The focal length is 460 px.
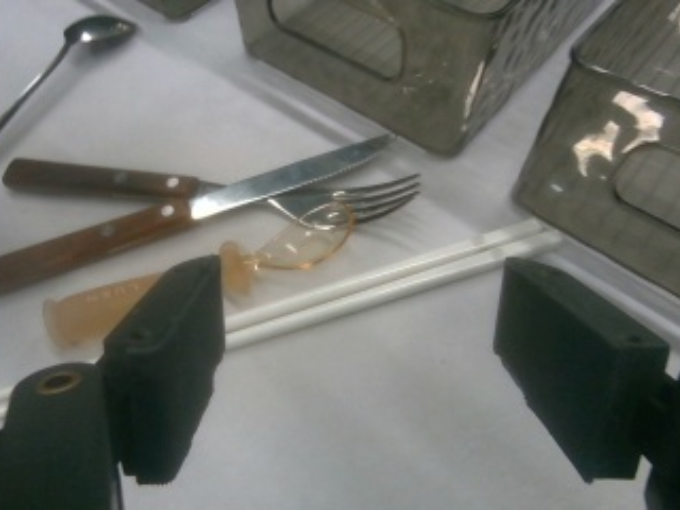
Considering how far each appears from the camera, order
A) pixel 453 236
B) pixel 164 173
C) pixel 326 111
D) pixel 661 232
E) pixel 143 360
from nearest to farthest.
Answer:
pixel 143 360 < pixel 661 232 < pixel 453 236 < pixel 164 173 < pixel 326 111

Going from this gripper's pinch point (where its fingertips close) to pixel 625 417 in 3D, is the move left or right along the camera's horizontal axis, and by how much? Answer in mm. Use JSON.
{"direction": "right", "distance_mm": 40}

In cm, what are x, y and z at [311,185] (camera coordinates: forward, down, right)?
(22.5, -3.4, -1.4)

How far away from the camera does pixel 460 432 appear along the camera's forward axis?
0.168 meters

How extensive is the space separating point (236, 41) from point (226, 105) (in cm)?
5.9

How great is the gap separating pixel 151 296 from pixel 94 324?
4.41 inches

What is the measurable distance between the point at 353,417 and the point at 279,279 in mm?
65

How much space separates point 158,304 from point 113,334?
10 mm

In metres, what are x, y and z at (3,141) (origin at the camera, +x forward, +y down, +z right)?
(0.245, -0.063, -0.186)

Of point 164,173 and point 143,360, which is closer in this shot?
point 143,360

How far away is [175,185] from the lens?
21.5 cm

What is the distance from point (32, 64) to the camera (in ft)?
0.917

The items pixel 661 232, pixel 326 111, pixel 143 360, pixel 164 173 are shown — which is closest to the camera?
pixel 143 360

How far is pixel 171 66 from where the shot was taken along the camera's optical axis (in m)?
0.278

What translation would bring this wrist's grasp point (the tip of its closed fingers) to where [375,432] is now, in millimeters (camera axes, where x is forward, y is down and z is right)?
(55, 57, 9)

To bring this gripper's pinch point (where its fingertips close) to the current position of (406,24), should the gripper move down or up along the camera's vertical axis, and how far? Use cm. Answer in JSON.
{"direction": "up", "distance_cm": 10.1}

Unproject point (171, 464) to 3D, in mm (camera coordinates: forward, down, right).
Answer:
(71, 33, -27)

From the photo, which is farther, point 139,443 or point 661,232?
point 661,232

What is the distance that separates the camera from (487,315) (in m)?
0.192

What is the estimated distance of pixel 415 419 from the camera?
0.170 metres

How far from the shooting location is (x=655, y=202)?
0.706ft

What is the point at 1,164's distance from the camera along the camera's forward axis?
23.5cm

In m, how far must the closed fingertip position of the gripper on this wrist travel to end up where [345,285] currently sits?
0.084

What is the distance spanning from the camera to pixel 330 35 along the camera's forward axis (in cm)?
22.6

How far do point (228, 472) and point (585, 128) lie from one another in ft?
0.581

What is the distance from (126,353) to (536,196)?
0.189m

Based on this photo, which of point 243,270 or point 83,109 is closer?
point 243,270
